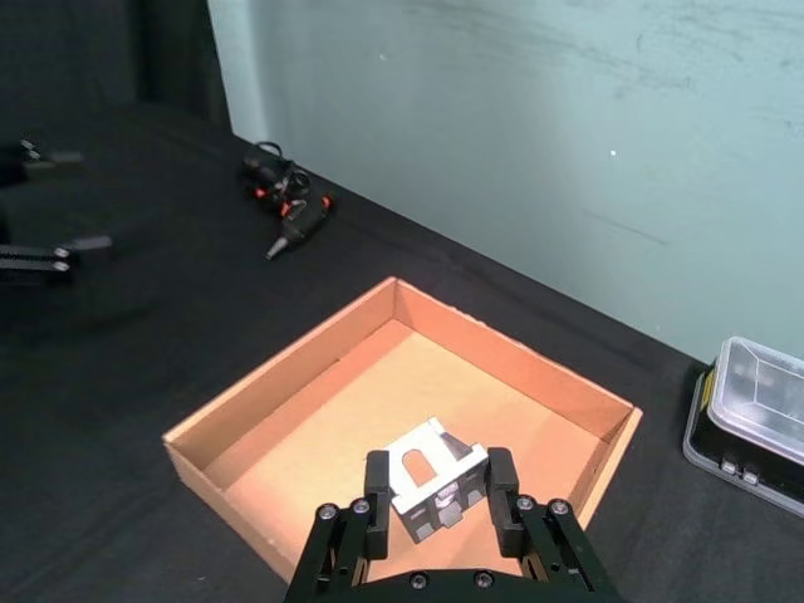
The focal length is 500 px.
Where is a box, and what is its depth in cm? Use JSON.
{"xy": [744, 436], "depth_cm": 29.9}
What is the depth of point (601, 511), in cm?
29.8
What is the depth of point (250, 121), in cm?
105.7
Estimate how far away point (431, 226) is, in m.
0.899
